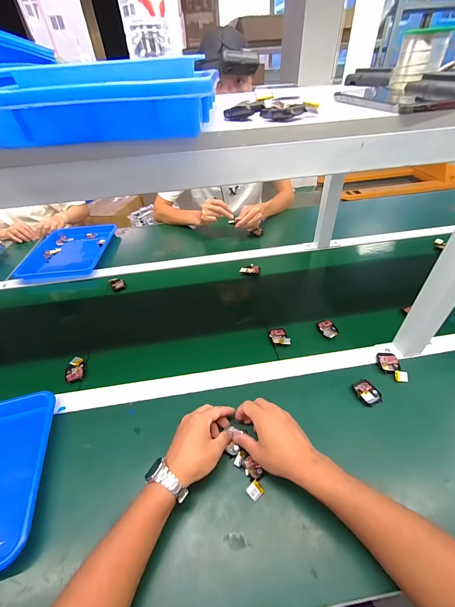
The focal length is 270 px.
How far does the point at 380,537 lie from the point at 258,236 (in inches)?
31.73

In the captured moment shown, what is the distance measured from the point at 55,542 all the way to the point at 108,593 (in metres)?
0.137

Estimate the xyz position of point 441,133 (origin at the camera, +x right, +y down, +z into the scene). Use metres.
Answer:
(0.245, -0.194, 0.306)

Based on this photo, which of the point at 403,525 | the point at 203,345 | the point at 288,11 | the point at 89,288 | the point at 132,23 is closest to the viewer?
the point at 403,525

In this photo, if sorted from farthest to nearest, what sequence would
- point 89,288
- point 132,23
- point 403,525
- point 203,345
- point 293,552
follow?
point 89,288 > point 203,345 > point 132,23 > point 293,552 > point 403,525

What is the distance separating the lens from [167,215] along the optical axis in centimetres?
100.3

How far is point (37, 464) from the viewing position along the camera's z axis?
1.334 feet

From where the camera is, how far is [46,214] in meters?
1.114

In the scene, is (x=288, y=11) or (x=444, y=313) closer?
(x=444, y=313)

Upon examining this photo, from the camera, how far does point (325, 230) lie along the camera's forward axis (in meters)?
0.813

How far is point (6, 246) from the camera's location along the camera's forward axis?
0.958 metres

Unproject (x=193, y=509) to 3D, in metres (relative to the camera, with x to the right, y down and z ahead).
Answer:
(-0.048, 0.294, 0.383)

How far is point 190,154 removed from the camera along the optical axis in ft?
0.927

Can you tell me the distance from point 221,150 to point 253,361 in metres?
0.421

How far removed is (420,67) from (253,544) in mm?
689

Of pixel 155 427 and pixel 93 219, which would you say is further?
pixel 93 219

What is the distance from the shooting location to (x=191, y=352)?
0.615 meters

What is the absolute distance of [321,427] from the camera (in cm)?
46.4

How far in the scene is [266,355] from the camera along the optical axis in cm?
57.7

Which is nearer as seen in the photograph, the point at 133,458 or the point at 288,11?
the point at 133,458

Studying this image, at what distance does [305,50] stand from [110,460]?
273.0 cm

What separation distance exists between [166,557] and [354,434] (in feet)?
1.069

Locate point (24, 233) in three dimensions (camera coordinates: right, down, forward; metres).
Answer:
(-0.738, -0.254, 0.972)
